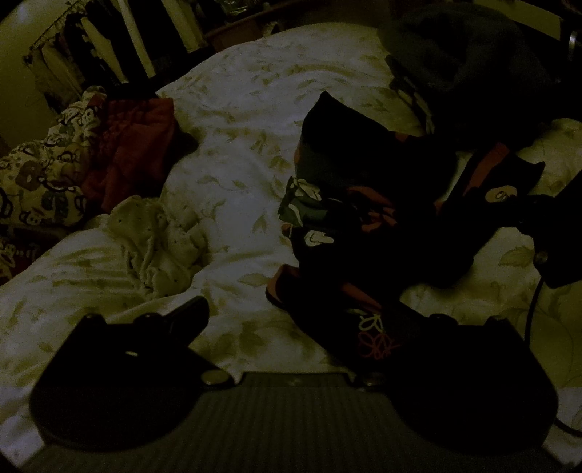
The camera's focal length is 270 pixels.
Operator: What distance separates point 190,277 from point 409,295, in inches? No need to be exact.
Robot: 12 inches
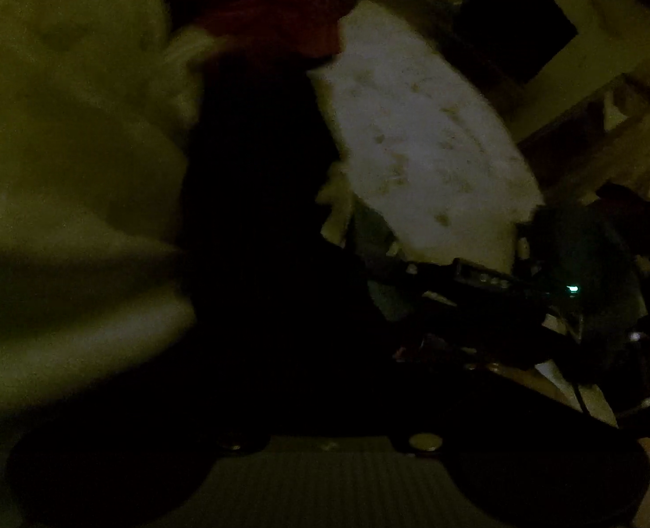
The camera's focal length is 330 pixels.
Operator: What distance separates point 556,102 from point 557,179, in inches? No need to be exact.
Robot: 20 inches
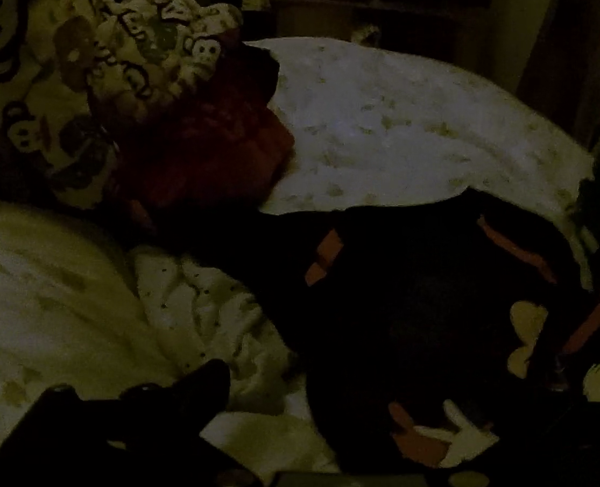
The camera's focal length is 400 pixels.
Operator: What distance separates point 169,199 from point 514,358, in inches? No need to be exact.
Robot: 16 inches
